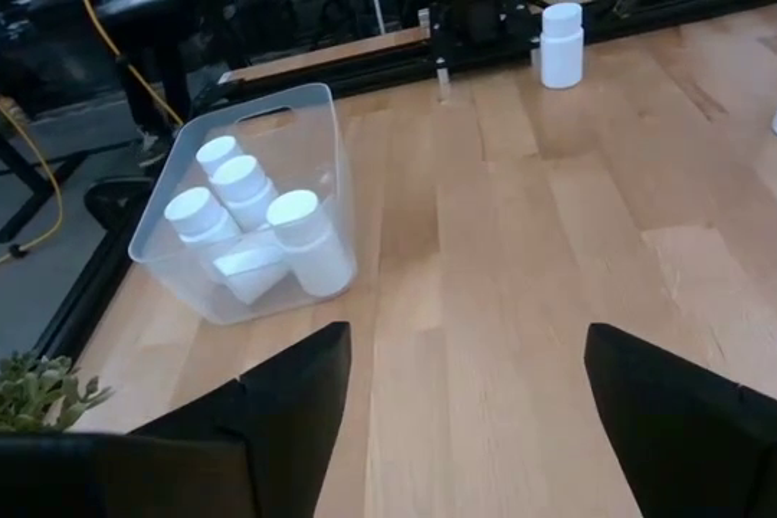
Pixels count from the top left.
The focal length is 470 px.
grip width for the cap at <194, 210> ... 36 mm
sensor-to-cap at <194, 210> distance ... 333 mm
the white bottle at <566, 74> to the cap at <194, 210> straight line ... 366 mm
